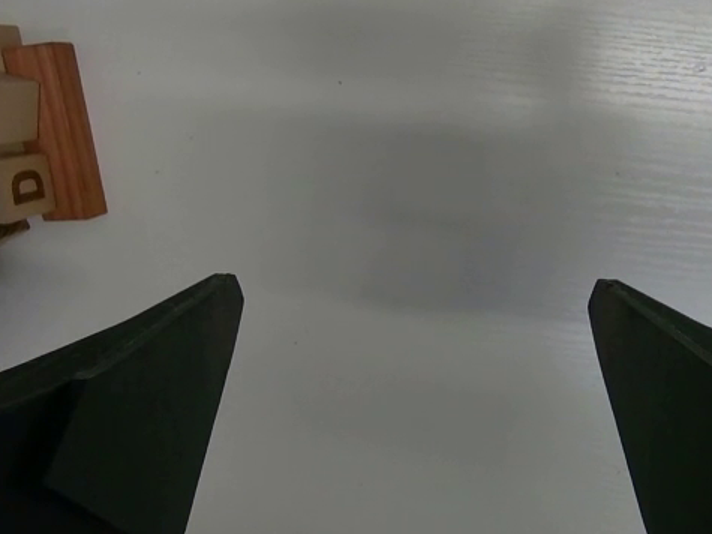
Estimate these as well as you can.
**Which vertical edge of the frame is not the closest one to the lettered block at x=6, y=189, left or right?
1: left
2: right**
2

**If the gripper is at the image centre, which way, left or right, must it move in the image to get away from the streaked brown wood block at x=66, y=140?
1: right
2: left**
1

